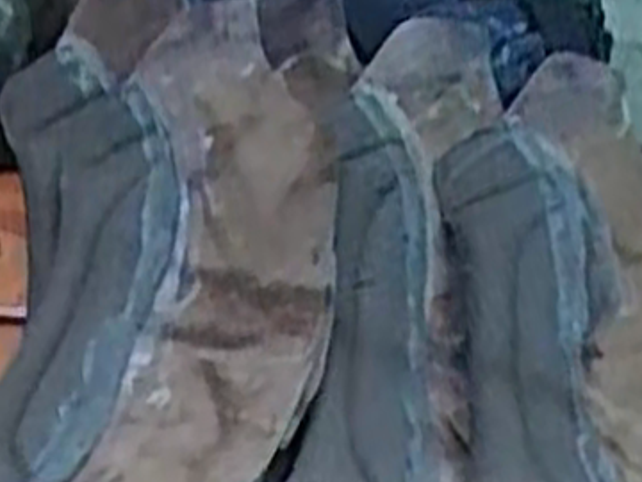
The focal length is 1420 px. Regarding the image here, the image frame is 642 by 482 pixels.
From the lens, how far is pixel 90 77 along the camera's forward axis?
824 mm

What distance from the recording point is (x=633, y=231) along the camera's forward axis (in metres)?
0.776

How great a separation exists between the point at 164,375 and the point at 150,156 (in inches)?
5.52

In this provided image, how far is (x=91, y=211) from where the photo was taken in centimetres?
73.2

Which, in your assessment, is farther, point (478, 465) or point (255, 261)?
point (255, 261)

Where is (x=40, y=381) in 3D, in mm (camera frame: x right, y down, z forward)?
(-131, 65, 654)

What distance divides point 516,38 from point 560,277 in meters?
0.145

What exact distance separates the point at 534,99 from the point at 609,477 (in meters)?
0.234

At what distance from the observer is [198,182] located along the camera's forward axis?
72.5 centimetres

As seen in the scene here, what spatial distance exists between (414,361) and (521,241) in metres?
0.097

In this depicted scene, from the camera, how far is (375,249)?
2.295ft

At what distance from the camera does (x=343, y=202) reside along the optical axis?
0.699 m

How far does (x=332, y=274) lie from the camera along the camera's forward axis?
683mm

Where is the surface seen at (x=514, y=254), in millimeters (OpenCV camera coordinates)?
(97, 7, 731)

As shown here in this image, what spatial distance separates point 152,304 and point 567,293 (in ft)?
0.674

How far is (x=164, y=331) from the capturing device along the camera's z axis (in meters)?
0.682

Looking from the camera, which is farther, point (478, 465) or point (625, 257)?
point (625, 257)

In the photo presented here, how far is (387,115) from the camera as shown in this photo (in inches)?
29.86

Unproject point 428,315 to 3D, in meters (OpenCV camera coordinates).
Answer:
(0.052, 0.036, 0.703)

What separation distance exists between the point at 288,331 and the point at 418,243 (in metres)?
0.091
